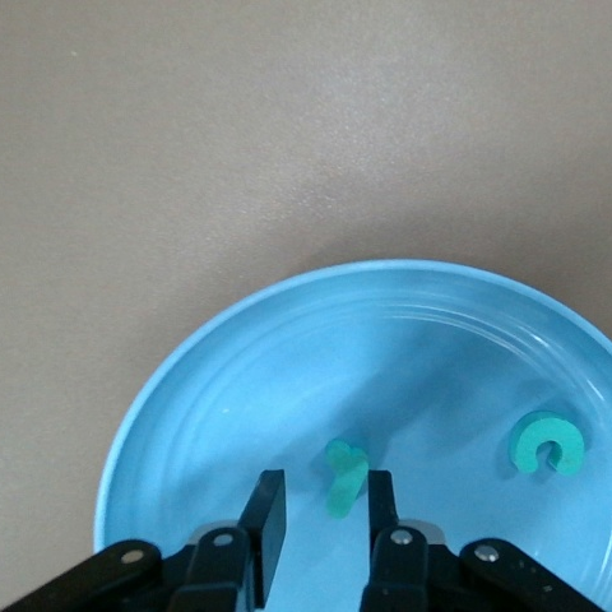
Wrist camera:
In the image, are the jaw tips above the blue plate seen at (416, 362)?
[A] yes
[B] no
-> B
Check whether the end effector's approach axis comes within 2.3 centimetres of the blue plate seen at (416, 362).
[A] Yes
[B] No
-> B
